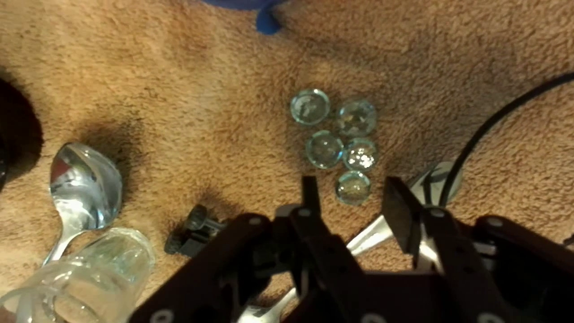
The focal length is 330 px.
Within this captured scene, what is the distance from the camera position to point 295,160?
0.172 metres

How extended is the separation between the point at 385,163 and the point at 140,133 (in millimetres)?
129

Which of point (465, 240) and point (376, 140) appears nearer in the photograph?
point (465, 240)

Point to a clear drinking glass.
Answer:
[134,253]

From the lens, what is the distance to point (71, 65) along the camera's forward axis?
6.33 inches

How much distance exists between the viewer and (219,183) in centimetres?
17.8

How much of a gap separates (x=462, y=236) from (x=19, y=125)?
199 mm

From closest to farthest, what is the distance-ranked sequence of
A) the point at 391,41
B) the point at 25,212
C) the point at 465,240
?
the point at 465,240, the point at 391,41, the point at 25,212

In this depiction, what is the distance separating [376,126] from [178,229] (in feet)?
0.399

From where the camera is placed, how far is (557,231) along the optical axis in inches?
6.82

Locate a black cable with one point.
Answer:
(484, 128)

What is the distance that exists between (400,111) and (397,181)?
35mm

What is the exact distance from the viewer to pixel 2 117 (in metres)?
0.152

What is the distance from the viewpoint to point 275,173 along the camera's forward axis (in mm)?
175

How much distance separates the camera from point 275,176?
6.90 inches

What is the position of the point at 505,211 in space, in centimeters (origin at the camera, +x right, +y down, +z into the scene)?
(11.5, 2.6, 17.4)

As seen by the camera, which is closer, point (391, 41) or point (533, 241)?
point (533, 241)

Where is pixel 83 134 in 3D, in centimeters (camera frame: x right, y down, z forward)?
(-10.8, -1.5, 17.2)

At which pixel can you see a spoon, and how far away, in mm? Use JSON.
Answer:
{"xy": [372, 235], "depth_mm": 183}

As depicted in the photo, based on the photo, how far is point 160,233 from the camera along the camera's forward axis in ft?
0.611
